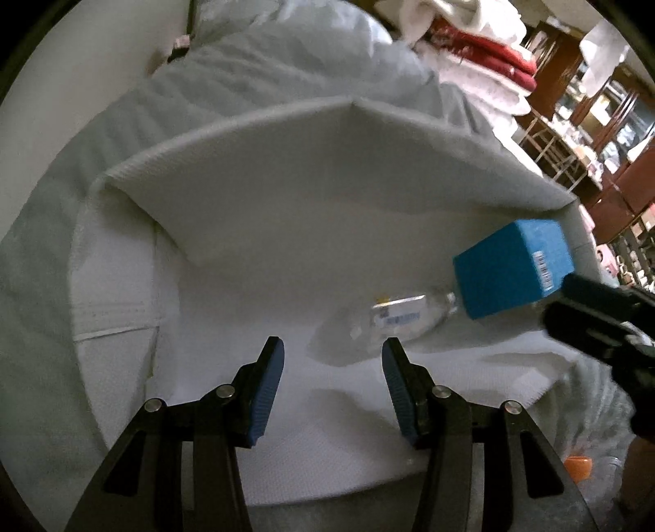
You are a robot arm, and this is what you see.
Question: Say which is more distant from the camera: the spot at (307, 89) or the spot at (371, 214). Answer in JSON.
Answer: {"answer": "spot at (307, 89)"}

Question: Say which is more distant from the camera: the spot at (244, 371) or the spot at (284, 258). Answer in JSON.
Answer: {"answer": "spot at (284, 258)"}

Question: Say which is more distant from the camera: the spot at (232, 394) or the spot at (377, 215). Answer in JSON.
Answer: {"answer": "spot at (377, 215)"}

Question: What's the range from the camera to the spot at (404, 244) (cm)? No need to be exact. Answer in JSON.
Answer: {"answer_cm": 20}

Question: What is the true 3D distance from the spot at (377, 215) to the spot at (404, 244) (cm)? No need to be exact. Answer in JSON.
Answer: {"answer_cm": 3}

